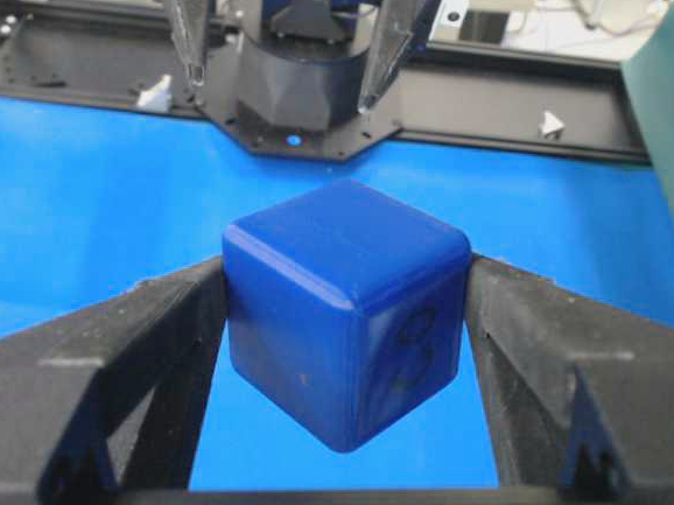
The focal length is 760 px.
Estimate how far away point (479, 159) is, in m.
0.721
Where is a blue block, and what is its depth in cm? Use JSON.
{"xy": [346, 280], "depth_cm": 13.4}
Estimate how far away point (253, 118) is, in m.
0.700
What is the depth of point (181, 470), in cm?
12.8
